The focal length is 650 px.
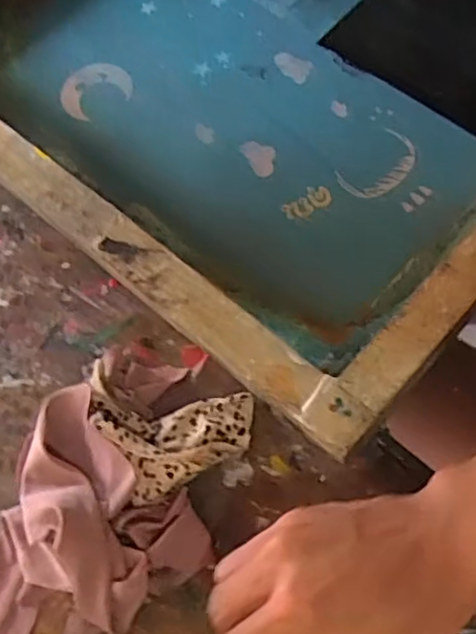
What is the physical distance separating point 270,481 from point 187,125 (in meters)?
0.25

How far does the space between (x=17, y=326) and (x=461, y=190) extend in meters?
0.29

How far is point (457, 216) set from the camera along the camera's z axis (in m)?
0.40

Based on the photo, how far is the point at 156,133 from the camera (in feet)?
1.53

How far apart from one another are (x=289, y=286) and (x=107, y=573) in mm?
187

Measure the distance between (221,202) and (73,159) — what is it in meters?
0.11

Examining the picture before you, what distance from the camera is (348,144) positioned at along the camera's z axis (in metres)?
0.43

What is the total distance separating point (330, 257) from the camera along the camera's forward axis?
15.85 inches

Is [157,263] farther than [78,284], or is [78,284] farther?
[78,284]

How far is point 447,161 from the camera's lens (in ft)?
1.36

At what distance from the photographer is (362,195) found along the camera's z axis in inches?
16.41

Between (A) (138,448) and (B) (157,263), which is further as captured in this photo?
(B) (157,263)

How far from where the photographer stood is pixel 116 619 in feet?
1.09

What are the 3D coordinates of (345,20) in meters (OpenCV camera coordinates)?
(0.081, -0.214, 0.475)

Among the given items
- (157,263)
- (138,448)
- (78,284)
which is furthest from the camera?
(78,284)

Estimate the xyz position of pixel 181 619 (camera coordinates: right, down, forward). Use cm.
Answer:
(-2.7, 15.7, 33.8)

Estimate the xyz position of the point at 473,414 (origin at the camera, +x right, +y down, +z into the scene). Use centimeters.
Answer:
(16.7, 6.9, 43.8)

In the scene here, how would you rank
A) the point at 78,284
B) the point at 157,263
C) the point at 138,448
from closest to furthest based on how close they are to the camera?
the point at 138,448
the point at 157,263
the point at 78,284

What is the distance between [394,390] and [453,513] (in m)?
0.07

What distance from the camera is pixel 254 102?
1.507ft

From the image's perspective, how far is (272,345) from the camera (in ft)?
1.13

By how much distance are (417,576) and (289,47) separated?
37.3cm
